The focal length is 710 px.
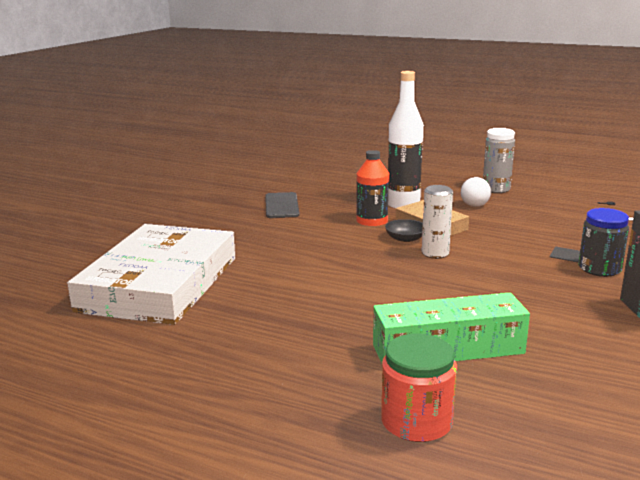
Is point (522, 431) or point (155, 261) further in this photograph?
point (155, 261)

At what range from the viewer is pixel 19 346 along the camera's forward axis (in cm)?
109.2

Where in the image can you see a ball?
(475,192)

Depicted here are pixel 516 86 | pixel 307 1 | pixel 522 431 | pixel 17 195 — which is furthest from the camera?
pixel 307 1

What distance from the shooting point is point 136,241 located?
52.14 inches

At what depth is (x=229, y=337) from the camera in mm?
1108

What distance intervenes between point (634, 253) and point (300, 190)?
838mm

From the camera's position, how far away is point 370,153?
1.497 meters

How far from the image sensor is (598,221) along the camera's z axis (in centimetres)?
125.4

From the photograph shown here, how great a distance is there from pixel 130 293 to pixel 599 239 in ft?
2.658

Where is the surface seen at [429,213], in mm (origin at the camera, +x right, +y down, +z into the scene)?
(205, -50, 1338)

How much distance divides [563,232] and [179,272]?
799mm

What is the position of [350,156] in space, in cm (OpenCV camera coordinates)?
(8.7, -23.8, 203.4)

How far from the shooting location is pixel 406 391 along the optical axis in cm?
84.0

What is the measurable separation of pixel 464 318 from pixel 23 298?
29.75 inches

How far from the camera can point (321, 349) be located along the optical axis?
3.514 feet

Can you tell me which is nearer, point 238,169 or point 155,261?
point 155,261

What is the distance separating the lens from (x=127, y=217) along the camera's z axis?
1.603 metres
